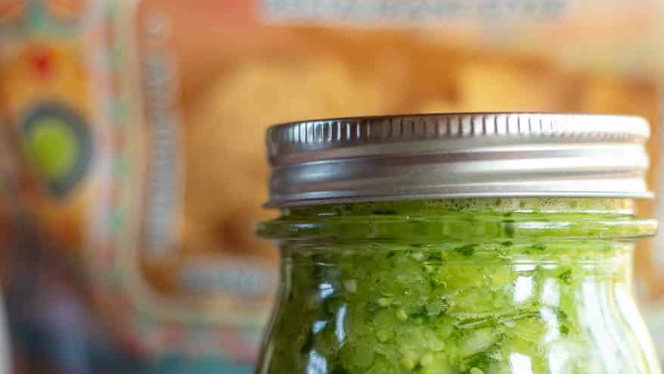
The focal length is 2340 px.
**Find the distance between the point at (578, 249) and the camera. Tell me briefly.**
Around 437 millimeters.

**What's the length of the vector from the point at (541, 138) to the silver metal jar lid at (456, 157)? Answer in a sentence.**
That's roughly 16 millimeters.

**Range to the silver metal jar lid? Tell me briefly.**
Estimated at 421 millimeters.

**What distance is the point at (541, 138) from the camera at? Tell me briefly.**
Roughly 423 millimeters.

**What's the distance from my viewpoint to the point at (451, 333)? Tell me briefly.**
426 millimeters from the camera.

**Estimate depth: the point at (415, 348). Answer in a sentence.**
The camera is 425 millimeters from the point at (415, 348).

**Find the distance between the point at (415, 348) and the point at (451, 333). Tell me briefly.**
~7 millimeters

